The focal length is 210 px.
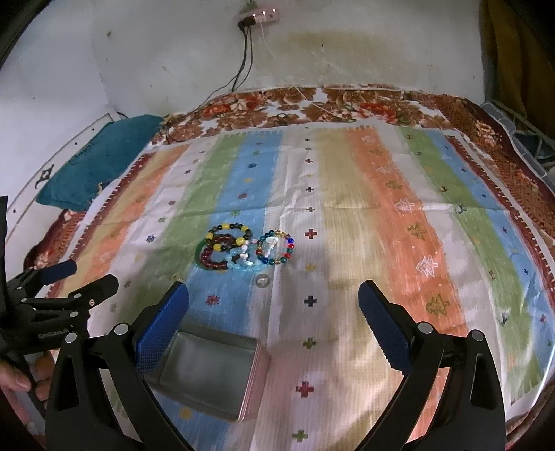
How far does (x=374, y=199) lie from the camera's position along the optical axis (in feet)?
1.233

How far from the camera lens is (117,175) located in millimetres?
652

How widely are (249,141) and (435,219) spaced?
21.72 inches

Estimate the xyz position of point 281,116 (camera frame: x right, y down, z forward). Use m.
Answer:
(0.018, -0.415, 0.723)

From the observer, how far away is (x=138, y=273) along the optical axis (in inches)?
13.14

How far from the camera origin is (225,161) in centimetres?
56.1

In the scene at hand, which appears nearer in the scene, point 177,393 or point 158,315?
point 158,315

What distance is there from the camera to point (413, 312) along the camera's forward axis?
0.228 meters

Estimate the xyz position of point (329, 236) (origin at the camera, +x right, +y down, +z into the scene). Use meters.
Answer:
(0.083, 0.015, 0.334)

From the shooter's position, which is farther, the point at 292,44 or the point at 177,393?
the point at 292,44

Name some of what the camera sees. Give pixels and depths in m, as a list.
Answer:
- open tin box [208, 371]: 0.216 m
- striped cloth [399, 221]: 0.332 m

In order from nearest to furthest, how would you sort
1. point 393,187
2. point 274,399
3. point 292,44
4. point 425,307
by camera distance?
point 274,399 → point 425,307 → point 393,187 → point 292,44

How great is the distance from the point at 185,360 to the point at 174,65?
115.2 centimetres

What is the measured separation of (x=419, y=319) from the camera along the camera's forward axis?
0.219 meters

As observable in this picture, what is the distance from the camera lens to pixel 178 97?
857mm

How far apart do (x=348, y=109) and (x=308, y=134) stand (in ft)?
0.798

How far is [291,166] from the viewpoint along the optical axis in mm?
493

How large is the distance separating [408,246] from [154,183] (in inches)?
25.85
